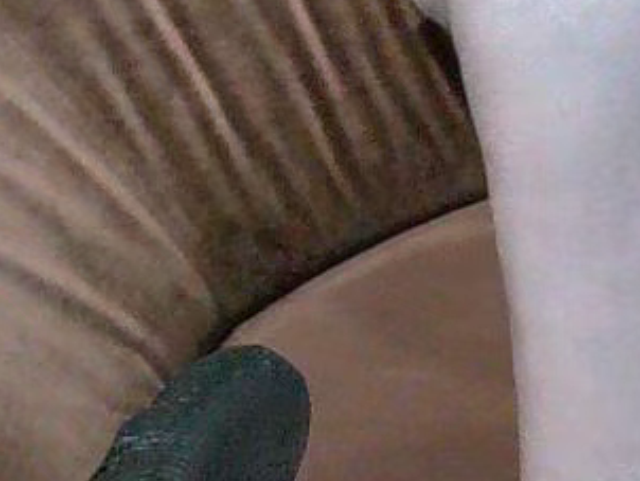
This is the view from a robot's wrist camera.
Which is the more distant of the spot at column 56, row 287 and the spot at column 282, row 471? the spot at column 56, row 287
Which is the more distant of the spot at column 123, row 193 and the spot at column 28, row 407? the spot at column 123, row 193
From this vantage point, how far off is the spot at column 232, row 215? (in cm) approximately 71 centimeters
